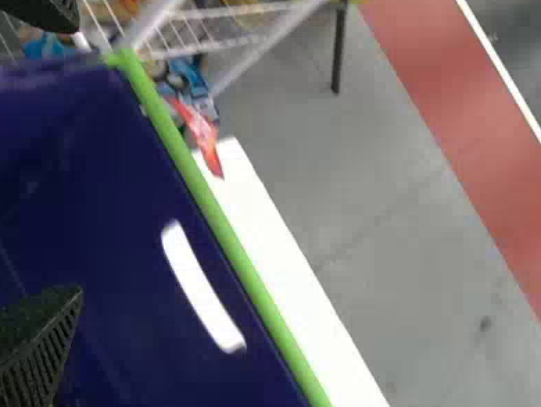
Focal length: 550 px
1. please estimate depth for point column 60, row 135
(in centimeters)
approx. 44.5 cm
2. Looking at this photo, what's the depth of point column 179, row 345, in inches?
approx. 18.3 in
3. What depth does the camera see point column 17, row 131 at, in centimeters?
approx. 39.3 cm
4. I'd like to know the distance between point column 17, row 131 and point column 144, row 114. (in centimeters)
approx. 9.0 cm
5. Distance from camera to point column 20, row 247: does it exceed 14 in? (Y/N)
Y
